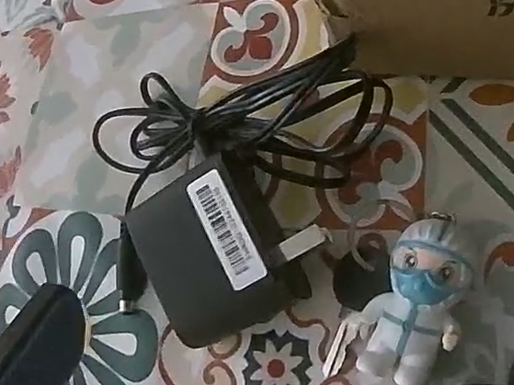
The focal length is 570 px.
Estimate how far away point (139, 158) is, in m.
0.213
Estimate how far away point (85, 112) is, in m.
0.244
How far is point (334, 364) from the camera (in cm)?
17.4
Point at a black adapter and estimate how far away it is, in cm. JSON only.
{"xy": [213, 256], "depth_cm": 16.9}
